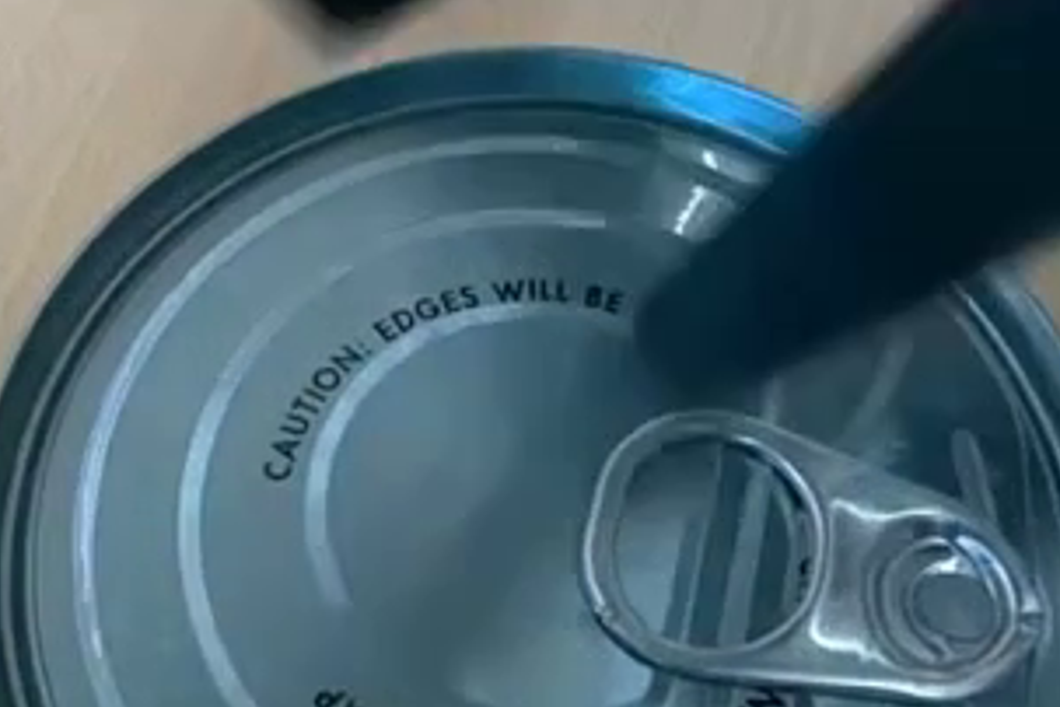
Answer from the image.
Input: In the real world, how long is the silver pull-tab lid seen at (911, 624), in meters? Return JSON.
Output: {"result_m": 0.031}
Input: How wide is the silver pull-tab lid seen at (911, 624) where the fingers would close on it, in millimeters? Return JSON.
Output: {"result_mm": 16}
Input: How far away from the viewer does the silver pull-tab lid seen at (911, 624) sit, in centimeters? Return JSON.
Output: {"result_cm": 7.5}
